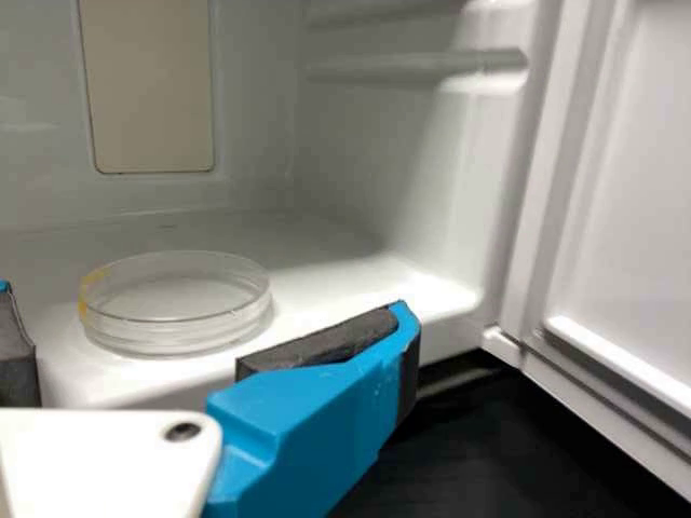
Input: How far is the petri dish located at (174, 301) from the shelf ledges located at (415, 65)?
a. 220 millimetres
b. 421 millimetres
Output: a. 220 millimetres
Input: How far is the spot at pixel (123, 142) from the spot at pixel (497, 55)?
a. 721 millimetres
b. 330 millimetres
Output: b. 330 millimetres
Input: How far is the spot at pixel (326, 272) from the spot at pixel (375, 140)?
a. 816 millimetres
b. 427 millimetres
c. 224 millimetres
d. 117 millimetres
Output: d. 117 millimetres
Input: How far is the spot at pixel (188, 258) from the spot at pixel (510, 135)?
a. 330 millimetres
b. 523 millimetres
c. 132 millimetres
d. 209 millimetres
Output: d. 209 millimetres
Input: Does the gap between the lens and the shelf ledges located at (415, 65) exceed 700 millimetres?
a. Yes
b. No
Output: b. No
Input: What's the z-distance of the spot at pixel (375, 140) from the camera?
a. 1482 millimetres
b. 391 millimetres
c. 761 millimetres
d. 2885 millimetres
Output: b. 391 millimetres
